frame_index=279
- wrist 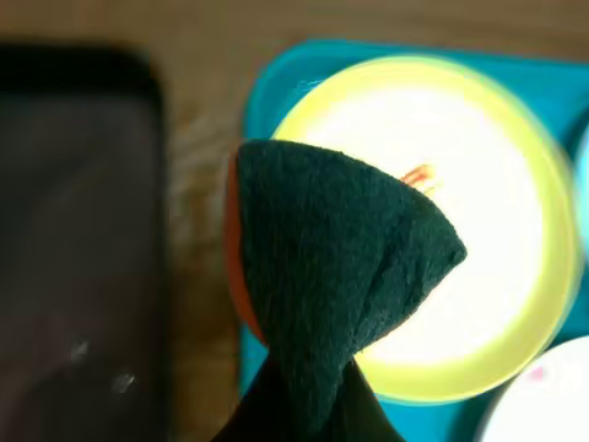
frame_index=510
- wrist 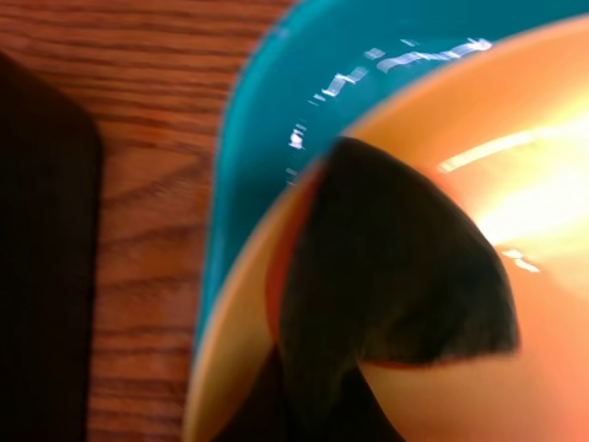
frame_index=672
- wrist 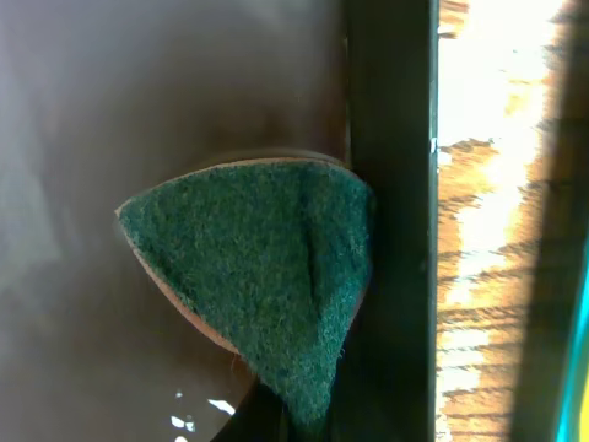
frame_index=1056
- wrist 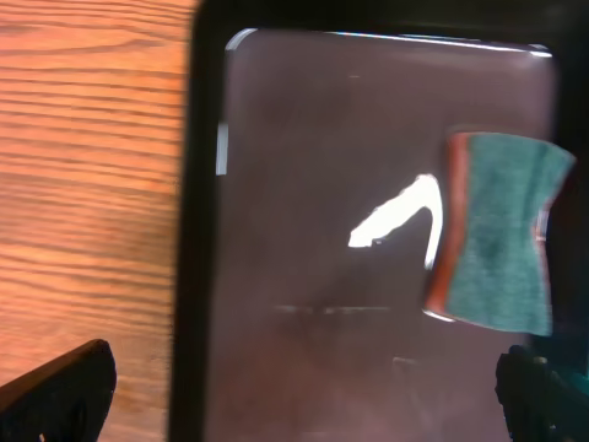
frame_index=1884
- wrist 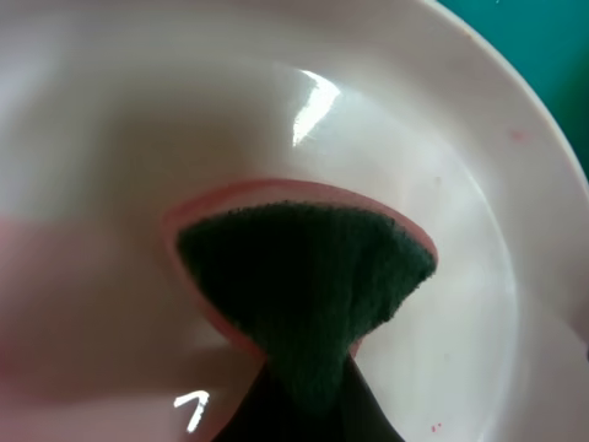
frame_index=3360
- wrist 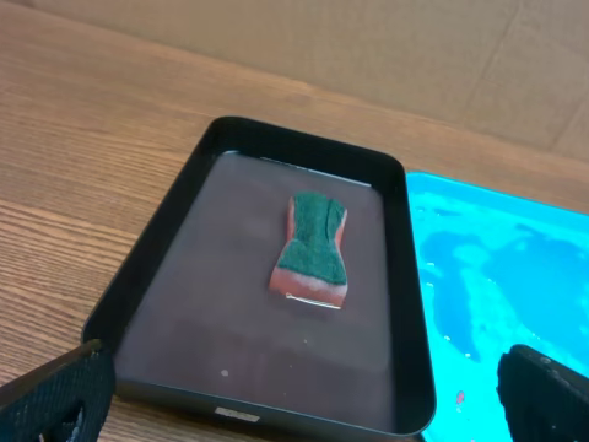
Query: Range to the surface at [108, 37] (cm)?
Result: 57.5
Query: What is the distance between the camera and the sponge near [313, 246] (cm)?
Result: 29.7
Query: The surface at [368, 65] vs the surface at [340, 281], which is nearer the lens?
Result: surface at [340, 281]
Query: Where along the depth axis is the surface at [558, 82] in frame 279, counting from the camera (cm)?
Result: 25.8
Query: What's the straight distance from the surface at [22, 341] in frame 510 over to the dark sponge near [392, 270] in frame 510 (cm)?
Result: 8.2
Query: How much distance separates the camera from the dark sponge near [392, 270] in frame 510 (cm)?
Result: 8.2
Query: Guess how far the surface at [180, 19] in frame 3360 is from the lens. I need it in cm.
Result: 58.3
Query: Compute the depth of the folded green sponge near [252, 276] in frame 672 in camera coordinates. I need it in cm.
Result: 8.0
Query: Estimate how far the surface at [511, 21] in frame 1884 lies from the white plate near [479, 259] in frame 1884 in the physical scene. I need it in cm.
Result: 5.9
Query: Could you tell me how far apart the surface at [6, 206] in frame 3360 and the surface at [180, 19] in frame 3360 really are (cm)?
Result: 40.1
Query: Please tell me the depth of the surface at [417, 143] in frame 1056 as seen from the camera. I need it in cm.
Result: 20.5
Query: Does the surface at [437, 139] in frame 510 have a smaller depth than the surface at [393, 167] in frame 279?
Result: Yep.
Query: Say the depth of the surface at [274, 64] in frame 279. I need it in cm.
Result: 22.4
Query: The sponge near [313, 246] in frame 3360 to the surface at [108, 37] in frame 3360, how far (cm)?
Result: 48.5
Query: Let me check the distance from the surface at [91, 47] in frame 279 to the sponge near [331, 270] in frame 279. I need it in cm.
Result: 22.7
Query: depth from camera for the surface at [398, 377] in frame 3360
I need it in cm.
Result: 25.1
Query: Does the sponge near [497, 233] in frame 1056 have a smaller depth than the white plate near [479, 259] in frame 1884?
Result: Nope.
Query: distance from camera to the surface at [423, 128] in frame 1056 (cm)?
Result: 20.5
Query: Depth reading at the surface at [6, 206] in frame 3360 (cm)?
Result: 30.4
